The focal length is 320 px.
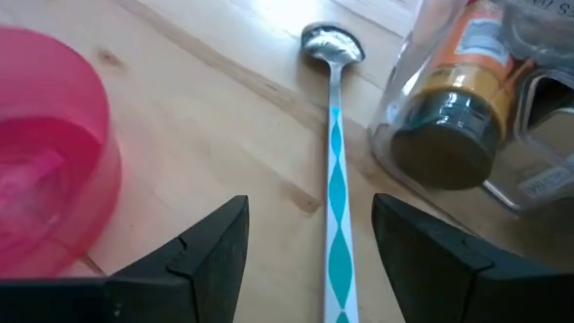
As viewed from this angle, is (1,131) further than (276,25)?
No

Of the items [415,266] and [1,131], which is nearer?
[415,266]

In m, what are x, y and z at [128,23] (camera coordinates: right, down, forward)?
(-0.104, -0.090, 0.206)

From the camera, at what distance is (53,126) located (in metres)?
0.16

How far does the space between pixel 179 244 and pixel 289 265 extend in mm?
84

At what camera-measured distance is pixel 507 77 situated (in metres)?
0.15

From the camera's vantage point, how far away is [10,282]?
0.03 meters

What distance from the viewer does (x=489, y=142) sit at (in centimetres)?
13.2

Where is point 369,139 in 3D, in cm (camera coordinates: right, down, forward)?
(4.7, -1.3, 18.2)

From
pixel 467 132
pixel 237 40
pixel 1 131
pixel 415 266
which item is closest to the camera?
pixel 415 266

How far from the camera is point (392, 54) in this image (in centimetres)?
21.7

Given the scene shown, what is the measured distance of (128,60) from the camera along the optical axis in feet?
0.63

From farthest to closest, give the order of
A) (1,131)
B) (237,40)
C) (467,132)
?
(237,40)
(1,131)
(467,132)

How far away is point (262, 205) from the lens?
0.518 ft

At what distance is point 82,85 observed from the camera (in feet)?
0.48

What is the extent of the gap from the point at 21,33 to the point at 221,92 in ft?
0.30

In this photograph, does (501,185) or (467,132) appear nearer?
(467,132)

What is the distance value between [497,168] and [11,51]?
23.1cm

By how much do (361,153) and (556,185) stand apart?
8.8cm

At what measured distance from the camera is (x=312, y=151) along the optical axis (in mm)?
175

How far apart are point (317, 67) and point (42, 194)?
16.4 cm

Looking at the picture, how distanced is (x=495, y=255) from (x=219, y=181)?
12.4 cm

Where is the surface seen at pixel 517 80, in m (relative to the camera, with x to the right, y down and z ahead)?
(0.107, -0.038, 0.146)
